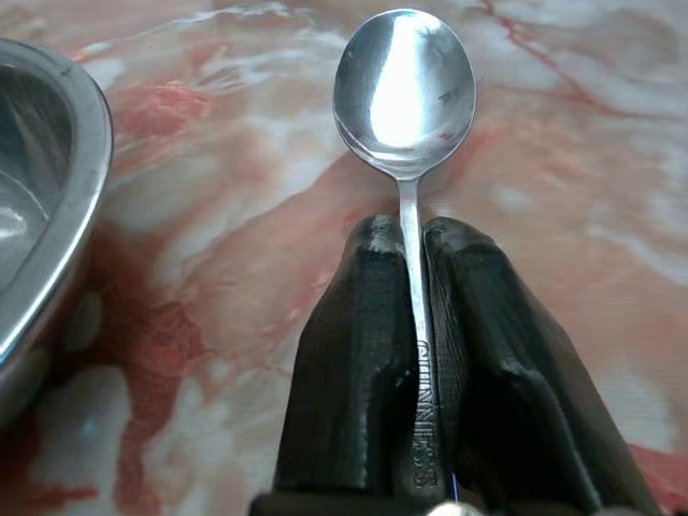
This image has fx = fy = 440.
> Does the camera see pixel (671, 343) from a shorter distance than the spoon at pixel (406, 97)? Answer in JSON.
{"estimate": true}
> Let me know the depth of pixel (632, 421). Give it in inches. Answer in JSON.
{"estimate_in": 3.4}
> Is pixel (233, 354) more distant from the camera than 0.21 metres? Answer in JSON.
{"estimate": false}
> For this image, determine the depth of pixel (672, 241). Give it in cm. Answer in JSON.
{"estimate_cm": 11.3}
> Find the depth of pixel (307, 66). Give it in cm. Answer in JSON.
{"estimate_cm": 17.9}
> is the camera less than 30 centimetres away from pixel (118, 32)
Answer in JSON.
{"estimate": true}
